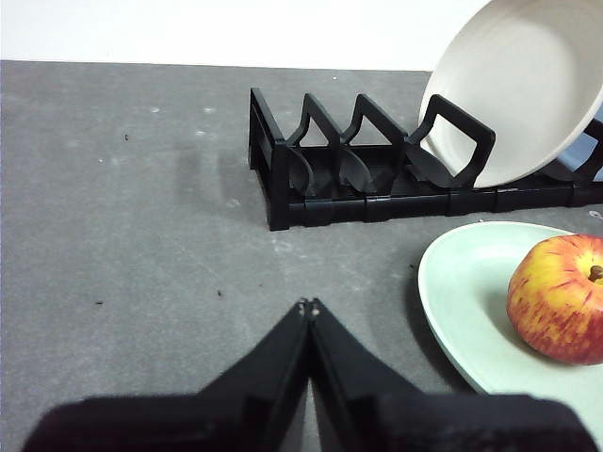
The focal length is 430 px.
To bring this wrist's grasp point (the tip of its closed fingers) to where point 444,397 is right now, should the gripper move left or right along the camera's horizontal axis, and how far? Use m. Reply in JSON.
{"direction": "right", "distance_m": 0.018}

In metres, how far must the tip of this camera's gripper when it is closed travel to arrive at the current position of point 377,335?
0.153

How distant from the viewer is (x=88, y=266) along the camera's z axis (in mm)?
296

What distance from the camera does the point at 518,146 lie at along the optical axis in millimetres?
386

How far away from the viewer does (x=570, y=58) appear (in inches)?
14.39

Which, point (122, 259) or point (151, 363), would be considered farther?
point (122, 259)

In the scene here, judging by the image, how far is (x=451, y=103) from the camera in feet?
1.492

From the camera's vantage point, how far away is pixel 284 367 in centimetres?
8.9

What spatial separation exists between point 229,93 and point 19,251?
37.9cm

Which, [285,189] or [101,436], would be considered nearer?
[101,436]

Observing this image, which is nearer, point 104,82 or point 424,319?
point 424,319

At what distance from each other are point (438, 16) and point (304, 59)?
255 mm

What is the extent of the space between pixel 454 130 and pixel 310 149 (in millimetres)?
158

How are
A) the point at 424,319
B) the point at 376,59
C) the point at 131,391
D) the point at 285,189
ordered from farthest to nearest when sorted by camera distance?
1. the point at 376,59
2. the point at 285,189
3. the point at 424,319
4. the point at 131,391

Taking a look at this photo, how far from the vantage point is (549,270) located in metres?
0.238

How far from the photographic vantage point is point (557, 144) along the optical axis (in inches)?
13.44

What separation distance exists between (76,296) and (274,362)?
0.230 metres

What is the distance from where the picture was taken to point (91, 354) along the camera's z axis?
0.787 feet

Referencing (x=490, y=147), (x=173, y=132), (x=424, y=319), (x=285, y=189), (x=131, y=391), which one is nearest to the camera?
(x=131, y=391)

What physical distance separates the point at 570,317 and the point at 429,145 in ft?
0.911

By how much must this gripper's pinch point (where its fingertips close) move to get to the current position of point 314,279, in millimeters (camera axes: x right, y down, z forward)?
(4, 11, 176)

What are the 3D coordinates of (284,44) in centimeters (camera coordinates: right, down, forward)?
(-4.1, -30.8, 72.5)

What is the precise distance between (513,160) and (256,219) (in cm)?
23.3

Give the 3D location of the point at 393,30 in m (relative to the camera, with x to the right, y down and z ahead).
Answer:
(0.150, -0.348, 0.762)

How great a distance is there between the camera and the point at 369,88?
693 mm

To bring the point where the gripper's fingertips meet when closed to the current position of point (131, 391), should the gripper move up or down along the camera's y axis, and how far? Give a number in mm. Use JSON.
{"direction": "down", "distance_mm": 59}

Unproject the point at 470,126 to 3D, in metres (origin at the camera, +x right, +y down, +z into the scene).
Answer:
(0.147, -0.091, 0.390)
